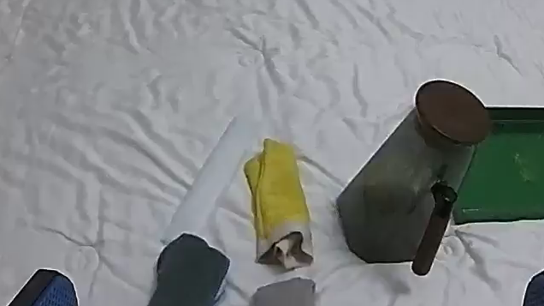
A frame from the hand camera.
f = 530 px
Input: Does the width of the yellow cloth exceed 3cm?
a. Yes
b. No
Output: a
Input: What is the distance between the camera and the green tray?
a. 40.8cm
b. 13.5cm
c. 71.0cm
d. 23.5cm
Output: c
